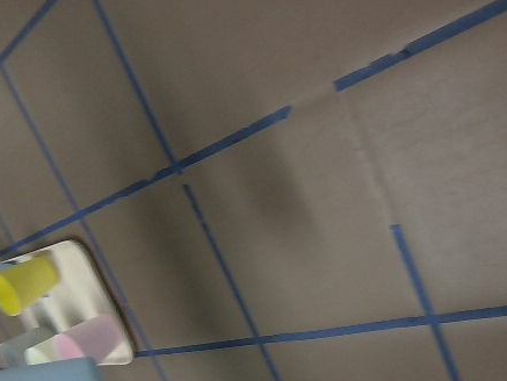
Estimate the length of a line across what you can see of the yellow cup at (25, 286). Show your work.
True size ~ 5.1 cm
Endpoints: (15, 265), (33, 301)
Size in the image = sqrt((33 - 15)**2 + (301 - 265)**2) = 40 px
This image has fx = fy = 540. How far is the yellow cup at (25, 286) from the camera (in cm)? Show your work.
Distance from the camera = focal length * true size / size in the image = 540 * 5.1 / 40 = 68.8 cm
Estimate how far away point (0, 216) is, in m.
0.761
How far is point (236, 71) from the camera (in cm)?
49.9
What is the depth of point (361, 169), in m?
0.478
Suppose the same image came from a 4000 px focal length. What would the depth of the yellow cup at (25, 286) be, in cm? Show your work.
Distance from the camera = focal length * true size / size in the image = 4000 * 5.1 / 40 = 510.0 cm
